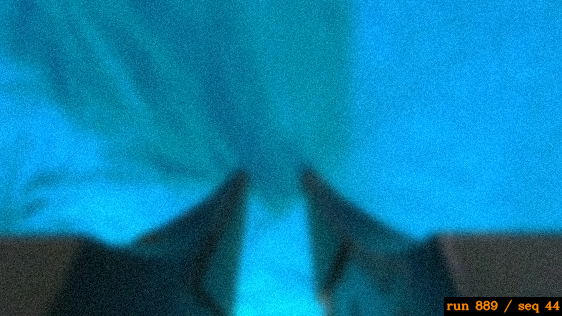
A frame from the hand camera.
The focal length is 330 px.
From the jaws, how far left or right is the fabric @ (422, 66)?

Right by 5.8 centimetres

